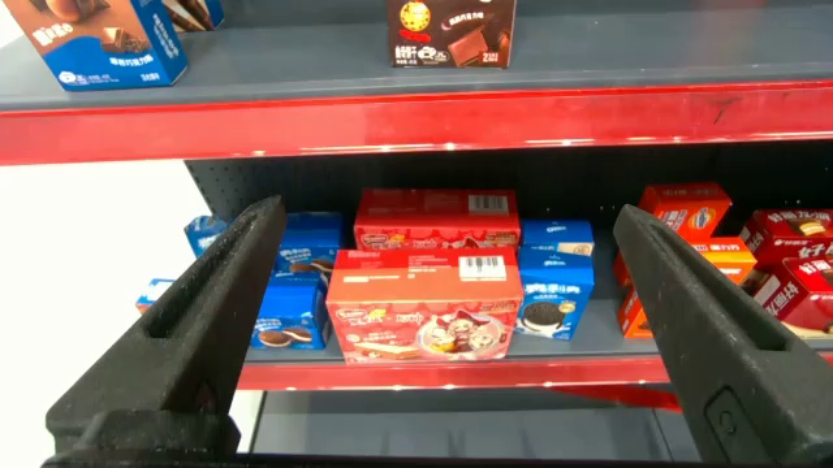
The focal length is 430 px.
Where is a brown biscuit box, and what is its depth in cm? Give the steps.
Pixel: (447, 33)
Edges: (389, 33), (512, 33)
Size in the image = 512 - 389 = 123 px
Real size ≈ 8.5 cm
Depth = focal length * real size / size in the image = 430 * 8.5 / 123 = 29.7 cm
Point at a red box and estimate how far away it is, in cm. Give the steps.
Pixel: (423, 304)
Edges: (328, 307), (519, 303)
Size in the image = sqrt((519 - 328)^2 + (307 - 303)^2) = 191 px
Real size ≈ 21.9 cm
Depth = focal length * real size / size in the image = 430 * 21.9 / 191 = 49.3 cm
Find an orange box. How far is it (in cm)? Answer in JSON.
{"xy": [724, 251], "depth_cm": 48.8}
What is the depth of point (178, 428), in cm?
6.7
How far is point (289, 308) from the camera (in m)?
0.56
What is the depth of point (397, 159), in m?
0.68
